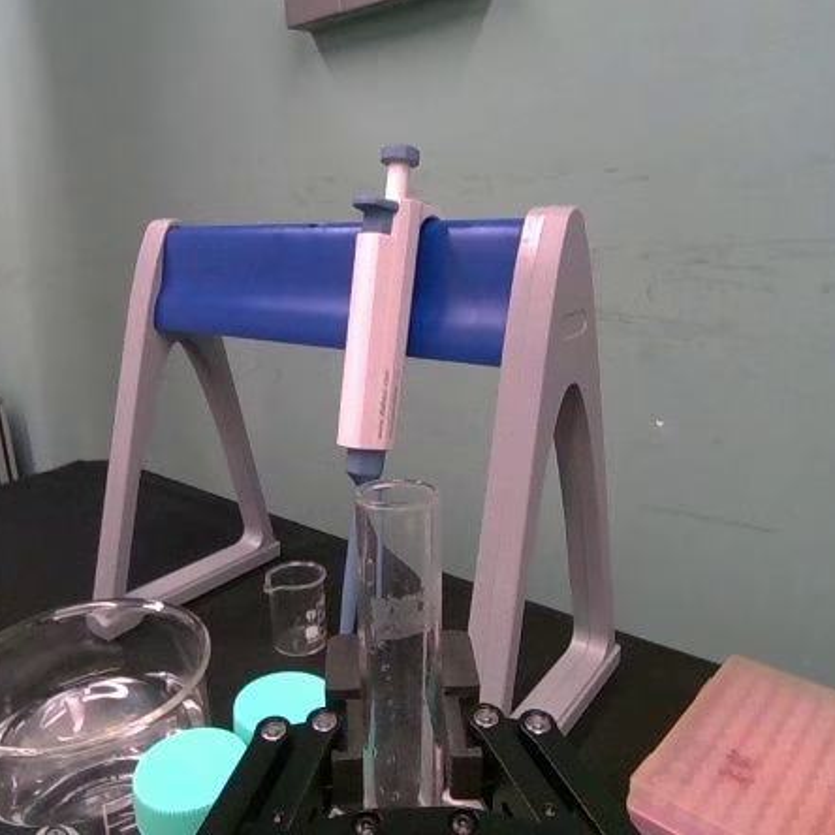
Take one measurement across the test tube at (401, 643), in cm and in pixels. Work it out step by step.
Physical size ≈ 1.6 cm
Opposite edges: (362, 645), (439, 643)
Size in pixels = √((439 - 362)² + (645 - 643)²) = 77 px
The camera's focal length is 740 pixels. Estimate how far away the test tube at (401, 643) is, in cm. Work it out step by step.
Depth = focal length × physical size / size in pixels = 740 × 1.6 / 77 = 15.4 cm
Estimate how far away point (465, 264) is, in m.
0.352
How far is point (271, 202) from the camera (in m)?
1.000
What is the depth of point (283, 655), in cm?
48.0
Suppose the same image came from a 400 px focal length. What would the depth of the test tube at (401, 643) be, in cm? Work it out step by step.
Depth = focal length × physical size / size in pixels = 400 × 1.6 / 77 = 8.3 cm
